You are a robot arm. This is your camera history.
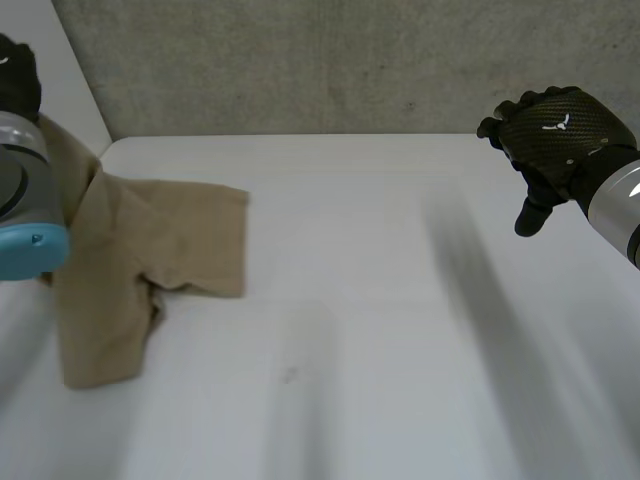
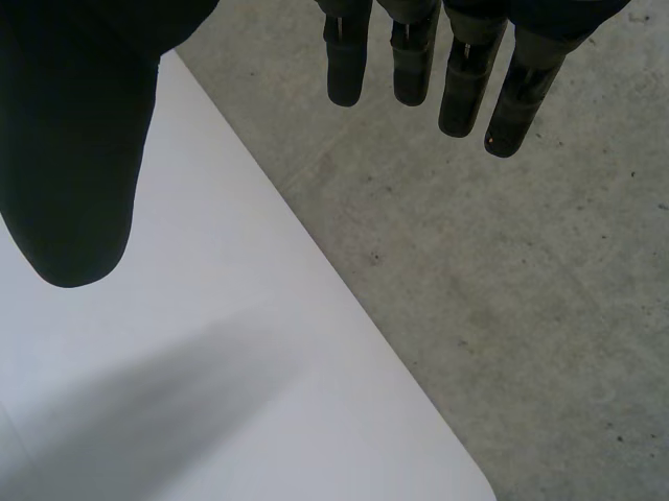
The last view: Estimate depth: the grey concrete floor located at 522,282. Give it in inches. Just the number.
24.8
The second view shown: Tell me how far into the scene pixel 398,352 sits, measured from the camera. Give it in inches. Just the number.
28.5
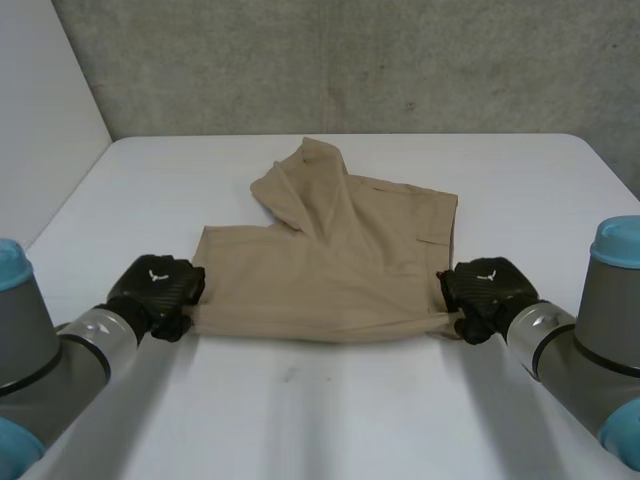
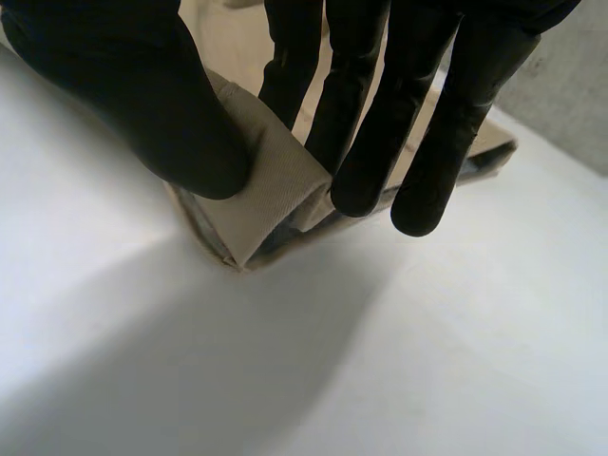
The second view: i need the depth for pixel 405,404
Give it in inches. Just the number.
24.6
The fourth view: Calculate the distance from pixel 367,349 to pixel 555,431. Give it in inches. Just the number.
3.8
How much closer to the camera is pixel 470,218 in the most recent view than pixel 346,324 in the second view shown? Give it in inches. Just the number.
14.8
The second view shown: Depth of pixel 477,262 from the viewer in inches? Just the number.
25.7
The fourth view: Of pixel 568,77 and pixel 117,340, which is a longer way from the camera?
pixel 568,77
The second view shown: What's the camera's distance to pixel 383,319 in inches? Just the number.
28.7
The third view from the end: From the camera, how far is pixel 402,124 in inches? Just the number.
26.7
